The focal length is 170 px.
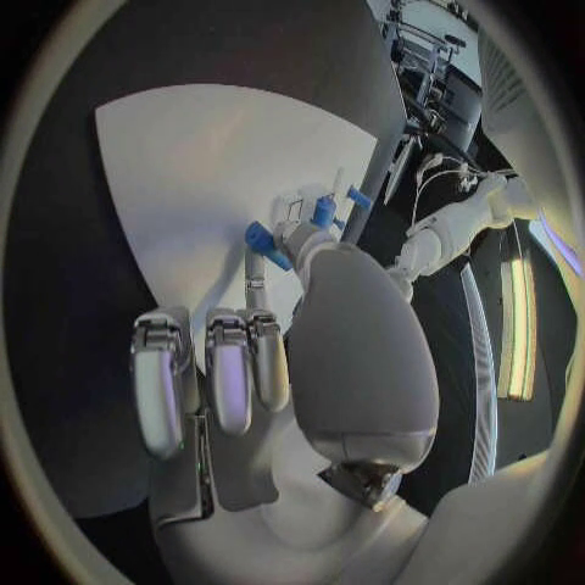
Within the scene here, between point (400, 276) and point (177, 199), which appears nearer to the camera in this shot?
point (177, 199)

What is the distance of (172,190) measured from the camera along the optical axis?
0.209 ft

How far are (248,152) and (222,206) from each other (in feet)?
0.10

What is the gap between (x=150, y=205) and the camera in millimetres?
58

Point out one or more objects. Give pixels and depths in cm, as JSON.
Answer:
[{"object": "board", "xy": [183, 182], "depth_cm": 6.6}]

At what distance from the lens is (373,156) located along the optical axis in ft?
0.92

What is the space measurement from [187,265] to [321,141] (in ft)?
0.48

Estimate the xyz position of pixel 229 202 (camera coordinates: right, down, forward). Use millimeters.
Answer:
(-38, -47, 97)

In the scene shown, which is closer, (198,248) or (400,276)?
(198,248)

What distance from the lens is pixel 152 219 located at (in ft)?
0.20

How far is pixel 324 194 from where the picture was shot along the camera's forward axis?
158mm

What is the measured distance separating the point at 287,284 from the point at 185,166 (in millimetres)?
195

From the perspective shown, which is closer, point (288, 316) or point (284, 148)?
point (284, 148)

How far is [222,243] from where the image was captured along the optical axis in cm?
10.9

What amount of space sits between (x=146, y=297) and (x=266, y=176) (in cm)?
10.5

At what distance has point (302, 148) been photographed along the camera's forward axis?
0.391ft

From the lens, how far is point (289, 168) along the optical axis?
12.2cm

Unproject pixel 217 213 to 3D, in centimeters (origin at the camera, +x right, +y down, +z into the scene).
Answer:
(-4.5, -4.0, 9.4)
